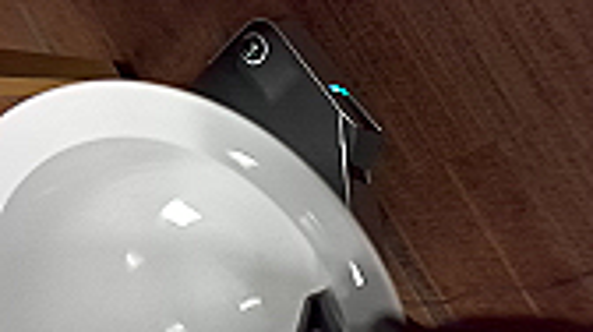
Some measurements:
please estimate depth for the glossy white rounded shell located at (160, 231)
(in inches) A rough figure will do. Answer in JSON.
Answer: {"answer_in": 7}
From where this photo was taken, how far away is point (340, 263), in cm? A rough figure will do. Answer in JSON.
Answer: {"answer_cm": 14}
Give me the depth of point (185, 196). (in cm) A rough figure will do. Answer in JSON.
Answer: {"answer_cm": 17}
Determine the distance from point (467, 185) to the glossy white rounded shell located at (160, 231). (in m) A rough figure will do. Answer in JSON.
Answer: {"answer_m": 0.75}
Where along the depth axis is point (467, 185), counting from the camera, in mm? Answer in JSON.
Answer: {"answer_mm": 753}
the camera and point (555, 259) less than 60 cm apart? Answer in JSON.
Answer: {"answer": false}
